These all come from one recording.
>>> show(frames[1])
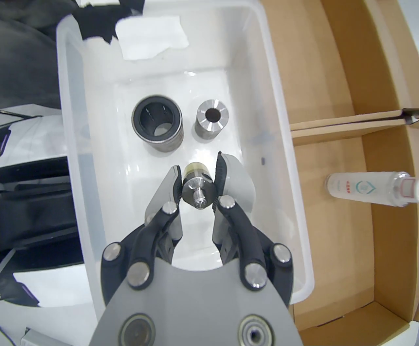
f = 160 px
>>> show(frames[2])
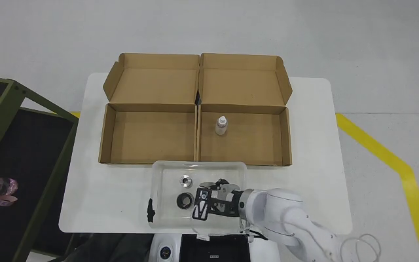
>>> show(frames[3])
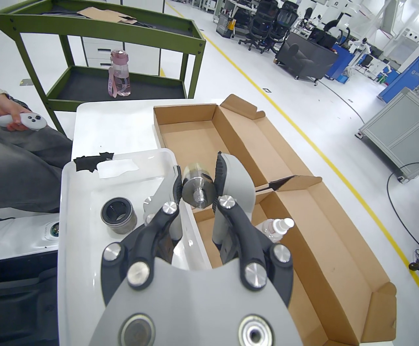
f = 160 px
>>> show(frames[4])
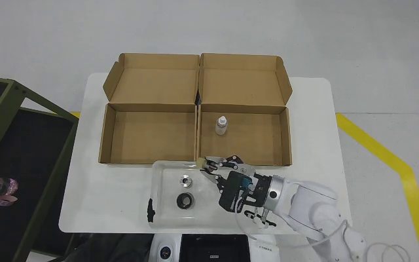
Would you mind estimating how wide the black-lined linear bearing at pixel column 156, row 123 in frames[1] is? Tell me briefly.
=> That'd be about 0.053m.
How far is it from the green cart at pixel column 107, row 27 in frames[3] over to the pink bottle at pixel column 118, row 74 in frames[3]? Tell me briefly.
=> The distance is about 0.278m.
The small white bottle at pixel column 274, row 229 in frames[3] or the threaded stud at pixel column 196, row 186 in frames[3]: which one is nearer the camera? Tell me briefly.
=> Looks like the threaded stud.
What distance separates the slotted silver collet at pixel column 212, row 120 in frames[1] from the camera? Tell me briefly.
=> Maybe 0.195m.
